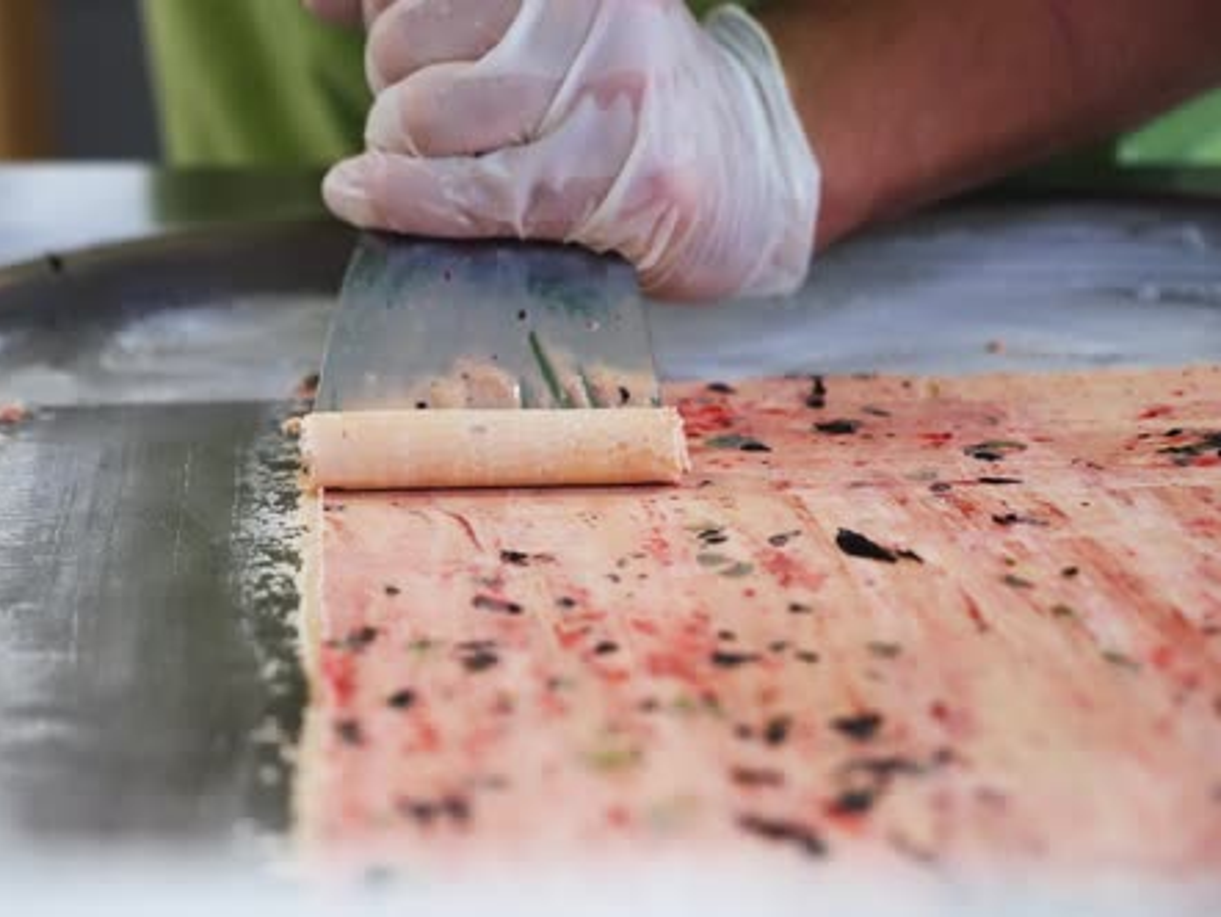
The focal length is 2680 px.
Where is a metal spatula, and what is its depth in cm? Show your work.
Location: (484, 330)
Edge pixels: (332, 327), (647, 330)
Size in the image = √((647 − 332)² + (330 − 327)²) = 315 px
Physical size ≈ 9.1 cm
Distance from the camera = focal length × physical size ÷ size in the image = 2680 × 9.1 ÷ 315 = 77.4 cm
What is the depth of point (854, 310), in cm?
89.1
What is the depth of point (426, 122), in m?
0.812
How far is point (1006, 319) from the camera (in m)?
0.874
